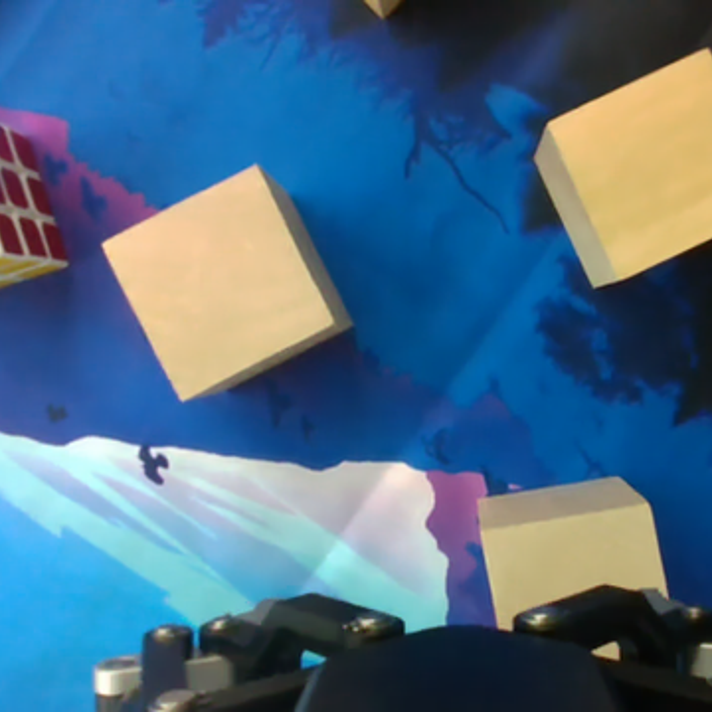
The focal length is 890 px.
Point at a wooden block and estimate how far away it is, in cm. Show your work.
Position in the image: (568, 534)
Edges: (488, 565), (654, 532)
Span in the image = √((654 - 488)² + (565 - 532)²) = 169 px
True span ≈ 5.7 cm
Distance from the camera = focal length · true span / span in the image = 890 · 5.7 / 169 = 30.0 cm
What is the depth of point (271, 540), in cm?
35.7
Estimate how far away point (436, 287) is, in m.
0.356
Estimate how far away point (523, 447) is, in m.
0.358
